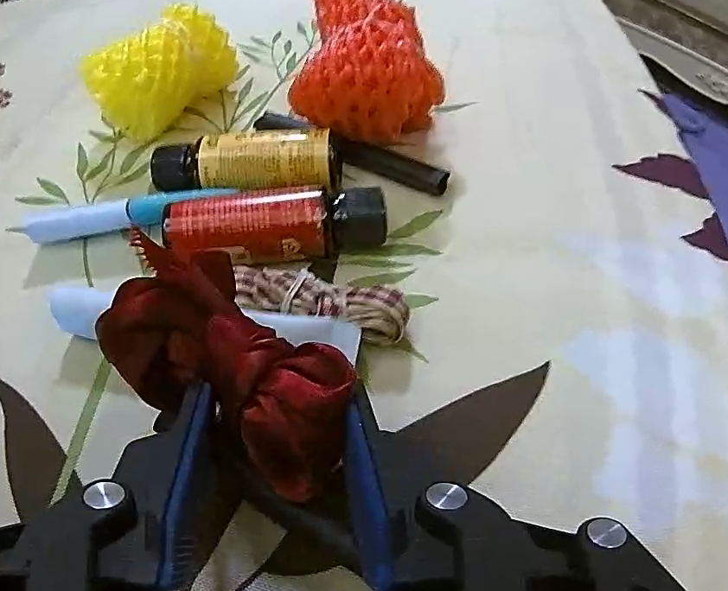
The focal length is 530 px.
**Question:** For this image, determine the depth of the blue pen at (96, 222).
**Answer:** 7.0 inches

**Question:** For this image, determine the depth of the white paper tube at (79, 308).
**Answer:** 6.0 inches

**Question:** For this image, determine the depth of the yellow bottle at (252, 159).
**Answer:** 7.2 inches

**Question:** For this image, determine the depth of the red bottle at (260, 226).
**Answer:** 6.4 inches

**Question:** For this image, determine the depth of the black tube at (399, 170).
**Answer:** 7.8 inches

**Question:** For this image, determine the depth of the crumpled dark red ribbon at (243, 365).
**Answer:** 4.4 inches

